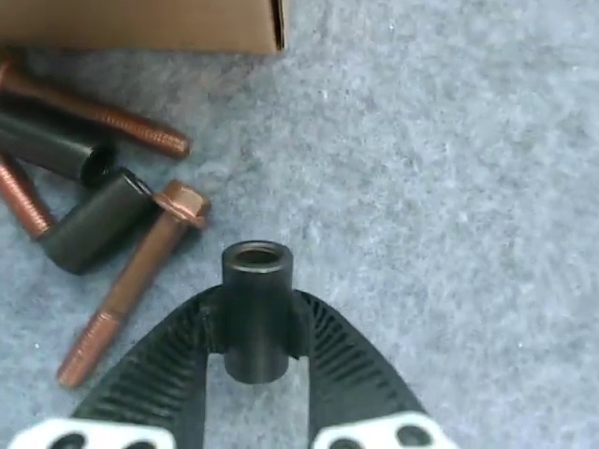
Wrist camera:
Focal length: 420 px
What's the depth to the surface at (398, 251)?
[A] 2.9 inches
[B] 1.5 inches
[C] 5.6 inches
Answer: [C]
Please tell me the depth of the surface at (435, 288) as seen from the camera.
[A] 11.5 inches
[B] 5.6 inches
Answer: [B]
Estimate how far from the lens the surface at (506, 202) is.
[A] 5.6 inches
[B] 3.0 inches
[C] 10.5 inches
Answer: [A]
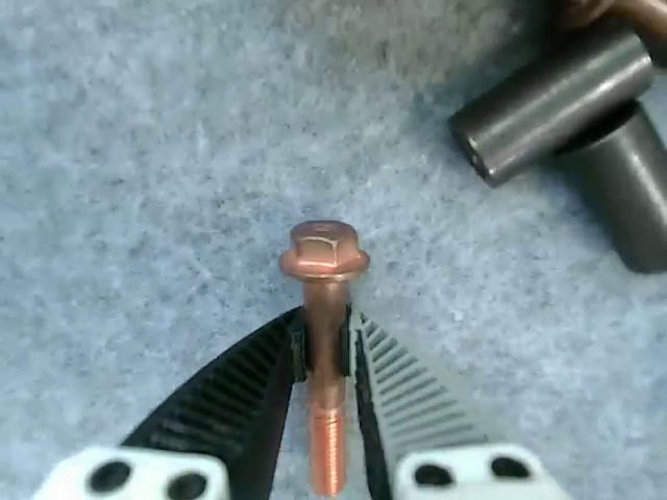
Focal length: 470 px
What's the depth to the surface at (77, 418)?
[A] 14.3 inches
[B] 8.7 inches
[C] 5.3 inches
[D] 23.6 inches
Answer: [C]
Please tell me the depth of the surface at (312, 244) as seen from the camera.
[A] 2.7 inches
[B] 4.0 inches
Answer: [B]
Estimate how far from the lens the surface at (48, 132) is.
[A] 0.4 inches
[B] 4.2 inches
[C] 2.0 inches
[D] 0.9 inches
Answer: [B]
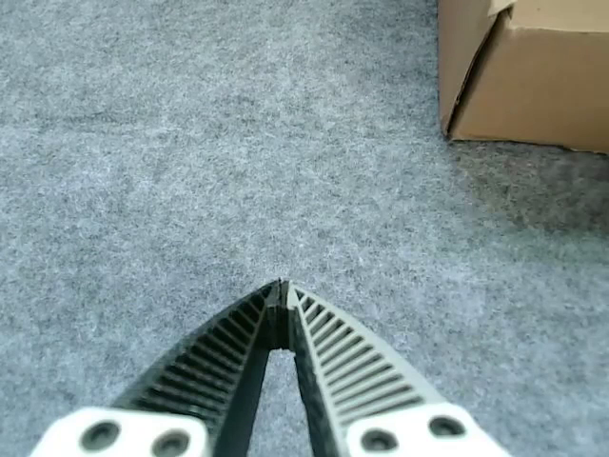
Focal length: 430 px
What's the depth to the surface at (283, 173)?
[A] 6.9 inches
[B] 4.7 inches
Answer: [A]
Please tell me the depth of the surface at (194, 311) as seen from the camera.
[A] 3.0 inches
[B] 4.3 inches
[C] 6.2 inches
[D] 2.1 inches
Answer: [C]
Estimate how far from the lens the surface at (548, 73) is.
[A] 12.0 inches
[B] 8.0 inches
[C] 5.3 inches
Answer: [C]
